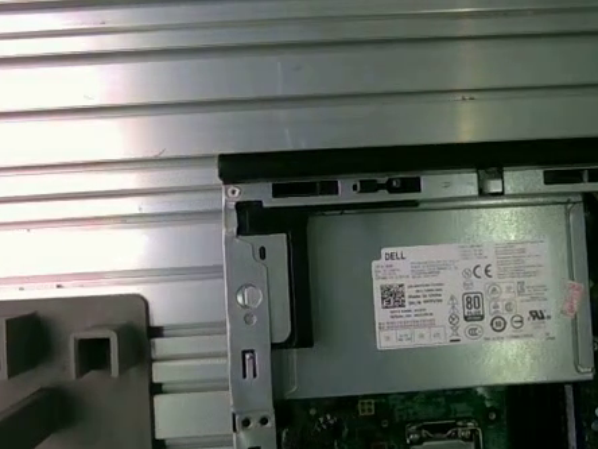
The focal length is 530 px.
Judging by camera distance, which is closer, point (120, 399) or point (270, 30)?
point (120, 399)

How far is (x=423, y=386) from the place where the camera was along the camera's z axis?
224 millimetres

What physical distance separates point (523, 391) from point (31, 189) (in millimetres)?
373

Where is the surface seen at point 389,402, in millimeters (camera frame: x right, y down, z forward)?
(62, 122, 362)

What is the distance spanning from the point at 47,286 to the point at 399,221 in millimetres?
268

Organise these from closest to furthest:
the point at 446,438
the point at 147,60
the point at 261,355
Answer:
the point at 261,355 < the point at 446,438 < the point at 147,60

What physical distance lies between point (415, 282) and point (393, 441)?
0.181 metres

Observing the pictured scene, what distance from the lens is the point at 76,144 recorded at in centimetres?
37.7

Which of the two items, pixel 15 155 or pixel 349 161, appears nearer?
pixel 349 161

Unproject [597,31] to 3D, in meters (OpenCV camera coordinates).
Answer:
(0.222, -0.143, 0.406)

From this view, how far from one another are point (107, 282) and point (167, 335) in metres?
0.057

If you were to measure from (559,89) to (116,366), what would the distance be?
0.367m

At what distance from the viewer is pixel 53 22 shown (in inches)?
14.99

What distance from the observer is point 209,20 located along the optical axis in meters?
0.388

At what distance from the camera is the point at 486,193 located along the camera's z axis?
0.221 m

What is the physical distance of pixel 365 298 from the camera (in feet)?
0.735

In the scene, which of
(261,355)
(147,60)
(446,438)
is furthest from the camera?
(147,60)

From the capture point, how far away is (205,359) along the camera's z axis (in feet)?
1.225

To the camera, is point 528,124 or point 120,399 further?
point 528,124

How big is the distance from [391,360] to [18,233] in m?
0.286

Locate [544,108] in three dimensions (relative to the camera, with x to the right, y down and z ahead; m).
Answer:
(0.181, -0.085, 0.400)

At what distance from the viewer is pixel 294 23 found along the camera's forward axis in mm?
391

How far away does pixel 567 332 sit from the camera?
229 millimetres
